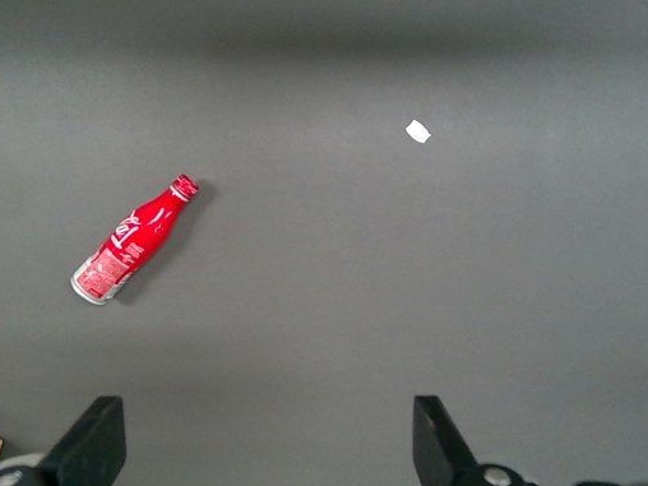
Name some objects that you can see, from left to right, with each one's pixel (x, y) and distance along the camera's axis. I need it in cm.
red coca-cola bottle: [148, 226], 54.3 cm
small white paper piece: [417, 132], 57.4 cm

